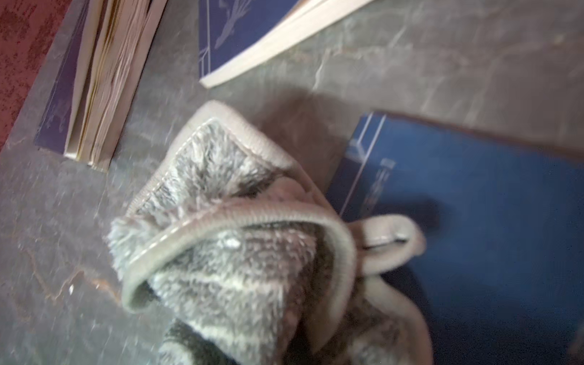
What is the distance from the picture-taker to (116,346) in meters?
0.151

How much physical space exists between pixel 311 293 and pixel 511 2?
0.130 meters

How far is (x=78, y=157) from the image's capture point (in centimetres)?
17.7

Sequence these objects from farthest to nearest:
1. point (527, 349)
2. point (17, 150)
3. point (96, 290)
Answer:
point (17, 150)
point (96, 290)
point (527, 349)

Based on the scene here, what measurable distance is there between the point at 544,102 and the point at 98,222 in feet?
0.899

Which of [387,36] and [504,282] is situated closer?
[504,282]

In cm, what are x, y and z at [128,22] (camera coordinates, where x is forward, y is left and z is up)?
(19.3, 13.6, 12.4)

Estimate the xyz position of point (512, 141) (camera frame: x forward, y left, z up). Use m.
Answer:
(0.094, -0.078, 0.014)

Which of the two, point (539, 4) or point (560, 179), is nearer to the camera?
point (560, 179)

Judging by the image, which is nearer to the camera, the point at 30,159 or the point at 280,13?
the point at 280,13

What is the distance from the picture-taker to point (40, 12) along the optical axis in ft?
1.235

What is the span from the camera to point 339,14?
13.3 centimetres

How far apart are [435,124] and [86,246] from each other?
10.09 inches

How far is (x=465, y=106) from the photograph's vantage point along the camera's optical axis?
0.334 ft

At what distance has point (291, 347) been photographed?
0.235 ft

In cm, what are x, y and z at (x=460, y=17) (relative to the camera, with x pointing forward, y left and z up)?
(11.0, -7.1, 6.5)

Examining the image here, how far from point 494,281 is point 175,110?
0.197 meters

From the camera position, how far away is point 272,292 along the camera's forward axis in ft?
0.205

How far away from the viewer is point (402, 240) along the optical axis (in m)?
0.084

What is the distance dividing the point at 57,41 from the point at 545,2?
1.702ft

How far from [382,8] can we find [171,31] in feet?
0.573

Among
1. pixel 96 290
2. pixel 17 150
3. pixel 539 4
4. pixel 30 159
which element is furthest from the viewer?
pixel 17 150

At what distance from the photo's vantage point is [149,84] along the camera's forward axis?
0.662ft
